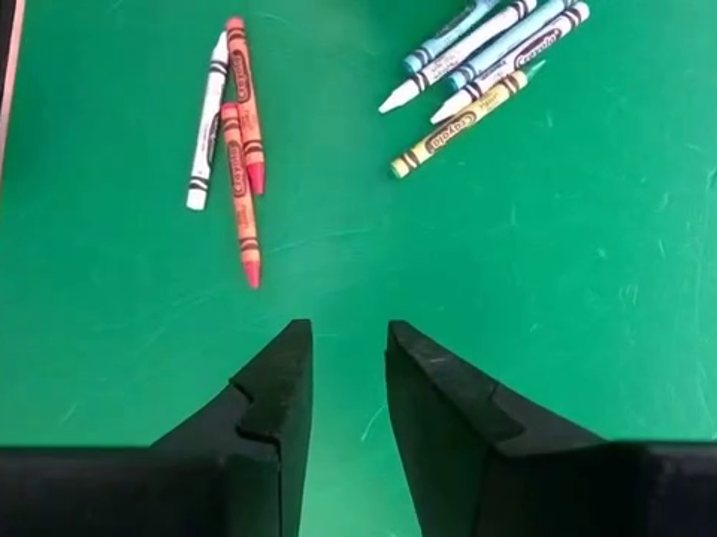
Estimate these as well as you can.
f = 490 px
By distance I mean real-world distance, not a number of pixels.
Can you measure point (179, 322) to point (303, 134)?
~0.109 meters
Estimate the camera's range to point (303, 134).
~0.235 meters
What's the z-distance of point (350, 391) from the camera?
~0.222 meters
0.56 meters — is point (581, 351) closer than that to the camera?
yes
